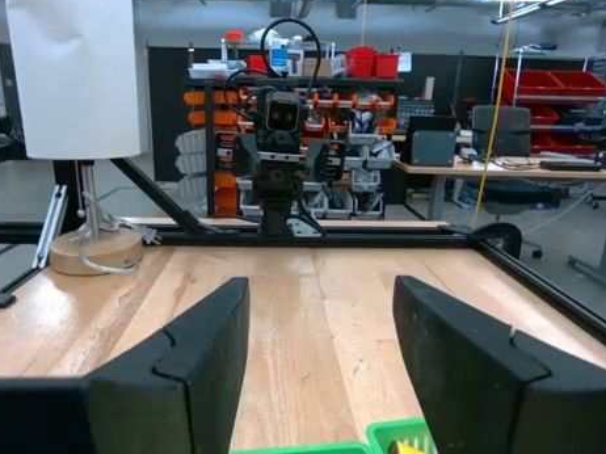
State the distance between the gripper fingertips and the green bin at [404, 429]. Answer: 204 millimeters.
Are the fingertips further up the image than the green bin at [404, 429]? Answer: Yes.
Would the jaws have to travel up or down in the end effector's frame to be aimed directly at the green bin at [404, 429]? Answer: Down.
